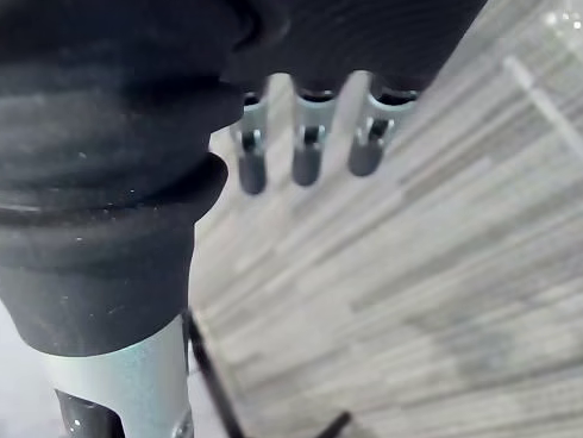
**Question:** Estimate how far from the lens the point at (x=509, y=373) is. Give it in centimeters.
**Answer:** 55 centimeters.

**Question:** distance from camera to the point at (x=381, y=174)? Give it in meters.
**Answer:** 0.63 meters.

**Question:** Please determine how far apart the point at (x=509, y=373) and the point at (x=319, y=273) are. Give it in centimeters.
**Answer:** 36 centimeters.

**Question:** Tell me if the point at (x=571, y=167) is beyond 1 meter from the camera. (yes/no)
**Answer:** No.

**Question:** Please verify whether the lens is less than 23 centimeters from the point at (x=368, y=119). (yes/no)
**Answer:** Yes.

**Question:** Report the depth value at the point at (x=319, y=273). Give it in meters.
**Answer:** 0.76 meters.

